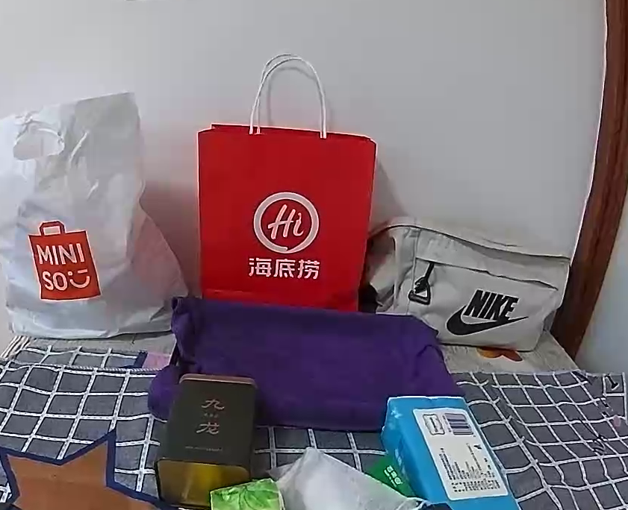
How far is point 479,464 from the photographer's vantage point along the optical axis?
1.201ft

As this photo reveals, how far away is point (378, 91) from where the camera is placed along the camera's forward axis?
0.682 metres

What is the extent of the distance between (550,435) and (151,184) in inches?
26.11

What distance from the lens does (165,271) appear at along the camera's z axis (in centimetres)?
58.3

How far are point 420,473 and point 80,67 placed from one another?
0.682 meters

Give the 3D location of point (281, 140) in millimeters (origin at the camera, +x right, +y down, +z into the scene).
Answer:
(-36, -146, 570)

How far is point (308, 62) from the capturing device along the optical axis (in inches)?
25.64

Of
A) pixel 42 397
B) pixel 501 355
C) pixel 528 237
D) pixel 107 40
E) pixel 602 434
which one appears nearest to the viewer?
pixel 42 397

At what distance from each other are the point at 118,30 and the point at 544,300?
0.758 m

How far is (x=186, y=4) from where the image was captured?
23.26 inches

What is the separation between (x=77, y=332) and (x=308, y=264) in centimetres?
32.5

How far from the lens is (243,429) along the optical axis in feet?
1.196

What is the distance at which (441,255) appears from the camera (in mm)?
651

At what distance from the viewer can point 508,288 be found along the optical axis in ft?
2.173

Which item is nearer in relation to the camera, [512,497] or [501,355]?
[512,497]

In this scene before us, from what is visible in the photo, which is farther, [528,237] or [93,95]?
[528,237]

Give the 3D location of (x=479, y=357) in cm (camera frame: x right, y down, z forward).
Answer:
(25.3, 14.0, 65.6)

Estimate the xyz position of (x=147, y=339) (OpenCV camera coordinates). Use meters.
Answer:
(-0.221, 0.109, 0.576)

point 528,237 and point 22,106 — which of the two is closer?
point 22,106

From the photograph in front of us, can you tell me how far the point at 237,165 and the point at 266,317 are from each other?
0.211 metres

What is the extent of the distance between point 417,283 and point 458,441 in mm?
301

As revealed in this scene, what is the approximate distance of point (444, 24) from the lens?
2.162ft

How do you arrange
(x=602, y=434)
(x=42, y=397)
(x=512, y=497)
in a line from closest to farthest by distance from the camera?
(x=512, y=497)
(x=42, y=397)
(x=602, y=434)
